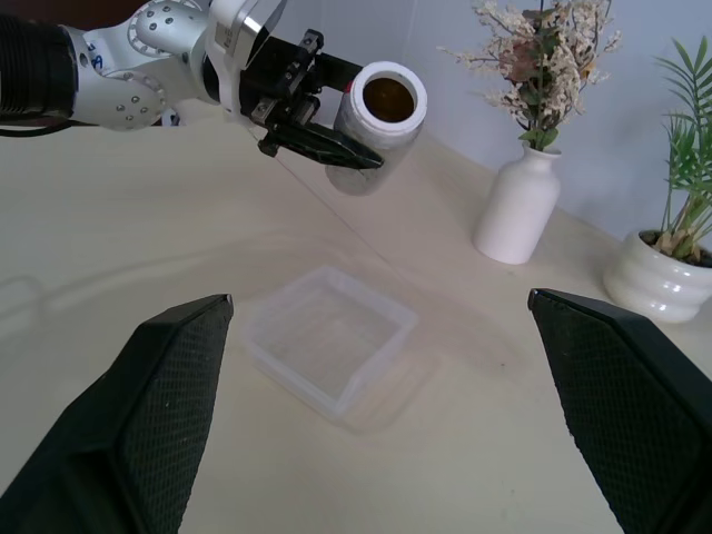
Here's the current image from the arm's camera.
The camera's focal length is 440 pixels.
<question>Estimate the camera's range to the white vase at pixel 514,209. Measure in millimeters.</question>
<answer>534 mm</answer>
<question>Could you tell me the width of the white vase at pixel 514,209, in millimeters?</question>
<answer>76 mm</answer>
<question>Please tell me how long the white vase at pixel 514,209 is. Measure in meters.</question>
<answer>0.140 m</answer>
